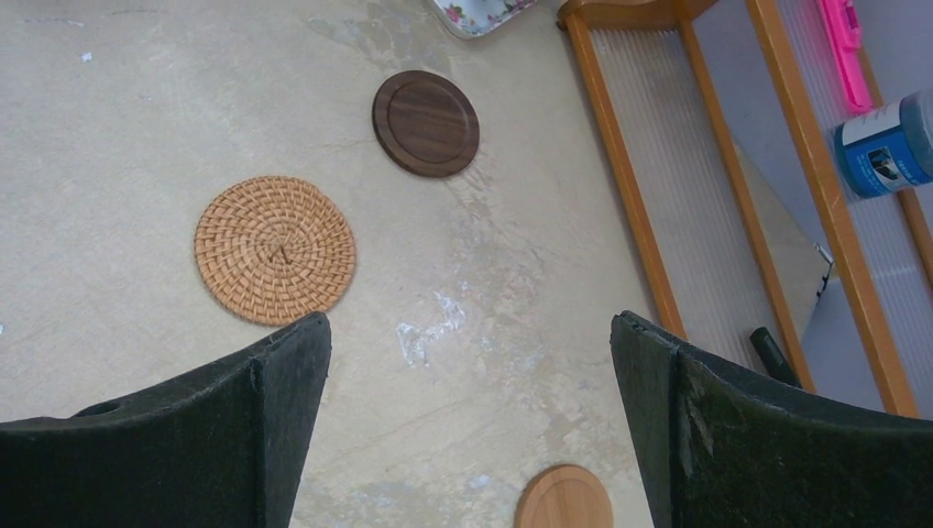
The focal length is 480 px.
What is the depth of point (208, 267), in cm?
29.1
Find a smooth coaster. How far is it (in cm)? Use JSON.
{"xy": [562, 498], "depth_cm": 37.1}
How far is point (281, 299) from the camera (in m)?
0.30
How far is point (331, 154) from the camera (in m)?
0.34
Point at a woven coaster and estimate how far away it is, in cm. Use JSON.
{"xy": [276, 249], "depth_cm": 30.9}
